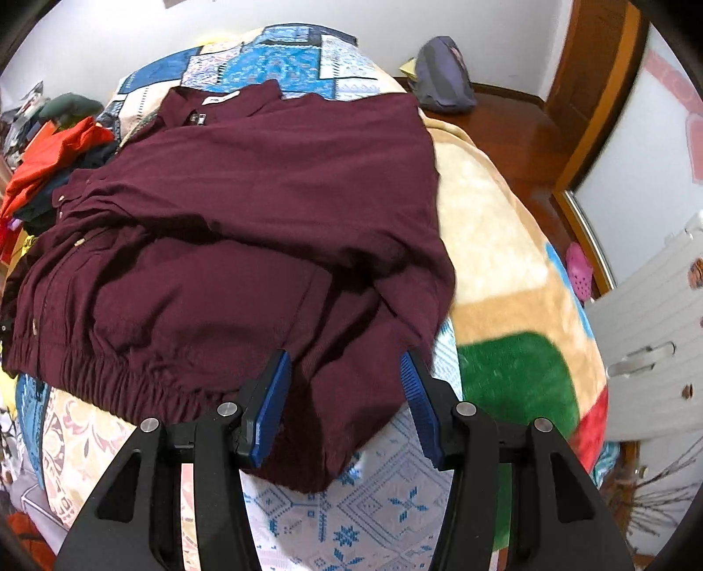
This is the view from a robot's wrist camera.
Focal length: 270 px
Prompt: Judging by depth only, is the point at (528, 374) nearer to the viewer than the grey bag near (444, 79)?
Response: yes

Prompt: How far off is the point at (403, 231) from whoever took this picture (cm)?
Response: 15.6 cm

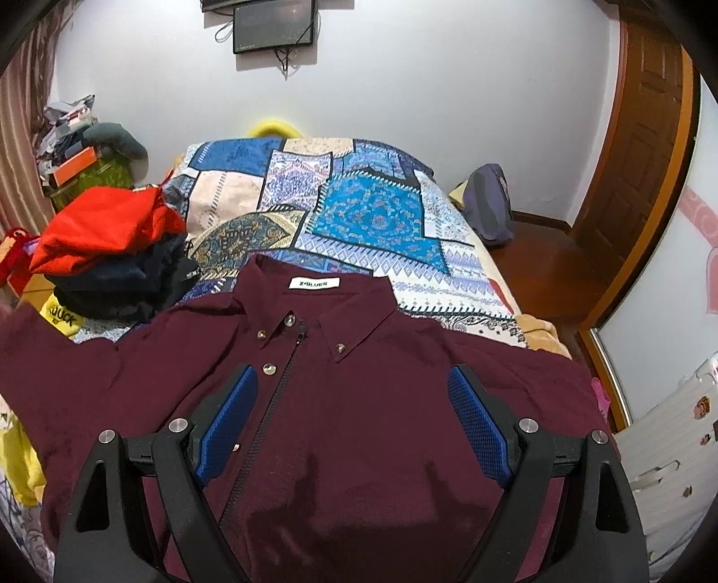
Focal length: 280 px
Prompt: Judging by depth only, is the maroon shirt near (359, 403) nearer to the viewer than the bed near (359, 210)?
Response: yes

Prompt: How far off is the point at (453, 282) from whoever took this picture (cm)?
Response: 43.7 cm

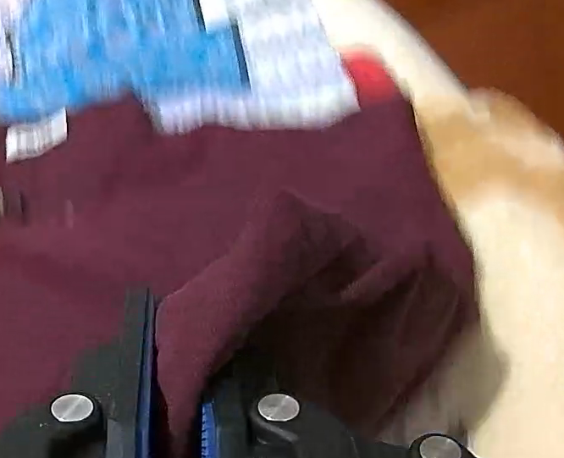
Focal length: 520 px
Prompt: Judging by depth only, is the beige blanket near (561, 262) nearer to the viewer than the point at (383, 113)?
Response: yes

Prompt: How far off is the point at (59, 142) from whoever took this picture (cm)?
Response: 37.9 cm

